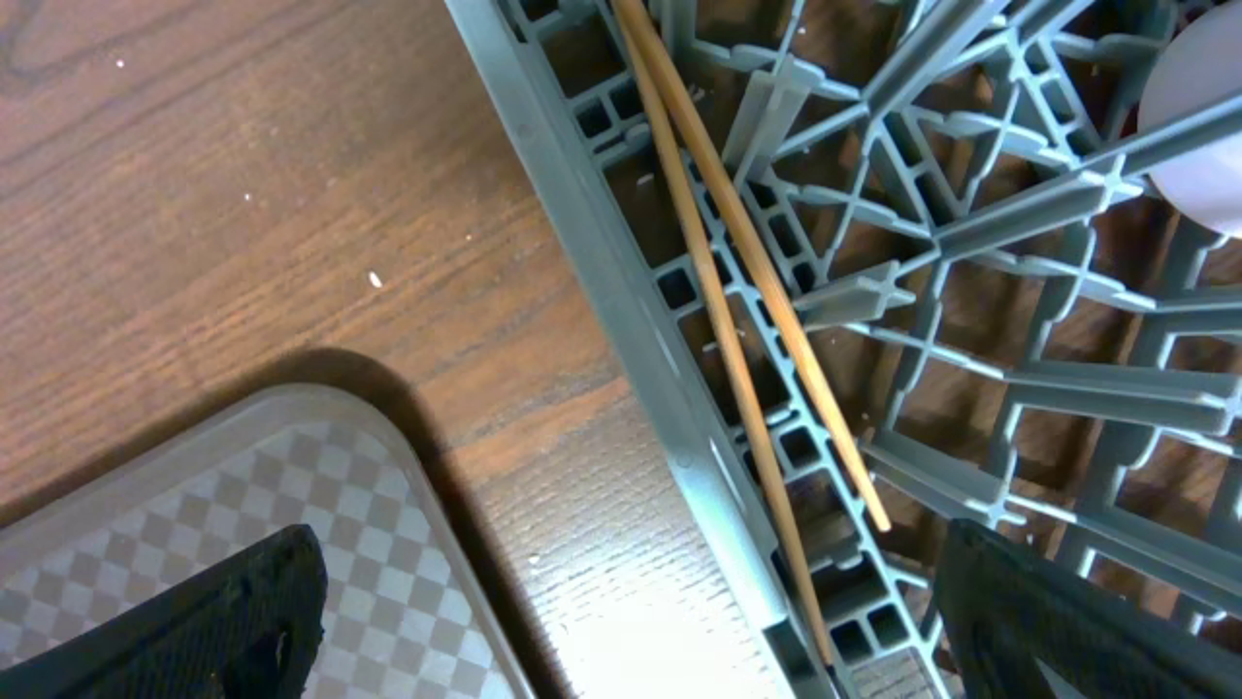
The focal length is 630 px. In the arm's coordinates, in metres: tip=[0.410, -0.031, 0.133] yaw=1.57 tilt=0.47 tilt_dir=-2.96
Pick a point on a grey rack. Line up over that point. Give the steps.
Grey rack: at (959, 235)
Spot straight below the gripper: (650, 453)
Offset right in the picture ~ 0.098 m
Offset up in the picture ~ 0.074 m
Picture right, in the arm's axes = (cos(yaw), sin(yaw)) = (cos(1.57), sin(1.57)) = (0.001, 1.000)
Picture up, in the arm's axes = (-sin(yaw), cos(yaw)) = (-1.000, 0.001)
Move = offset right * picture right + offset up * picture up = 0.098 * (0.001, 1.000) + 0.074 * (-1.000, 0.001) = (-0.074, 0.098) m
New position = tip + move = (0.410, -0.031) + (-0.074, 0.098) = (0.336, 0.067) m
Length of the move = sqrt((-0.074)**2 + 0.098**2) = 0.123 m
Lined up before moving (within 0.02 m)? 0.123 >= 0.02, so no
